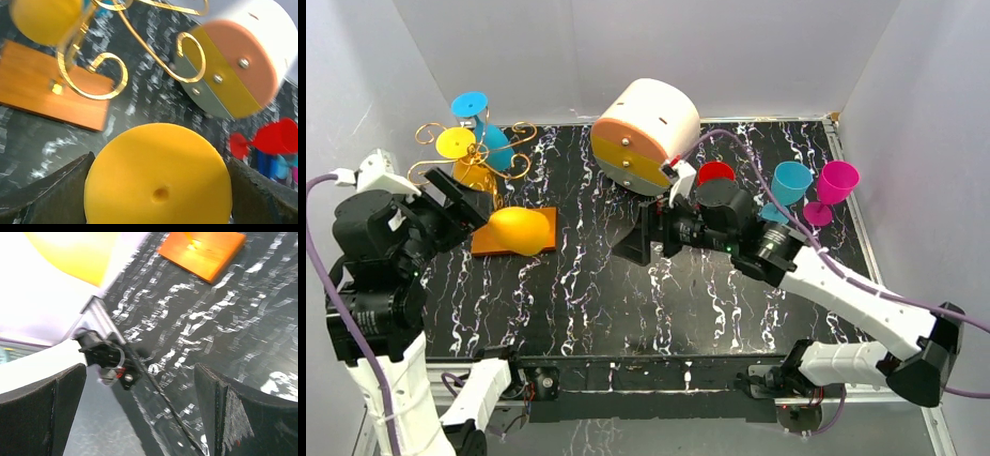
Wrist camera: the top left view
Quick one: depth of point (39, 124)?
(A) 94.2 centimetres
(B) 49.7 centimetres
(B) 49.7 centimetres
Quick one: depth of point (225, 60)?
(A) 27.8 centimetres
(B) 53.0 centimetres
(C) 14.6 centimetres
(B) 53.0 centimetres
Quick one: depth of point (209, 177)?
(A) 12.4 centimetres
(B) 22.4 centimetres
(A) 12.4 centimetres
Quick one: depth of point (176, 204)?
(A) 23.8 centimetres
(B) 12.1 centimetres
(B) 12.1 centimetres
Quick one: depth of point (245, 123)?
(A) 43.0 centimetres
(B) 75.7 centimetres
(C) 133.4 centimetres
(B) 75.7 centimetres
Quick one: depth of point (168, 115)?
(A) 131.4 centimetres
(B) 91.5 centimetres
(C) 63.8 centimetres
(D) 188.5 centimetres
(C) 63.8 centimetres
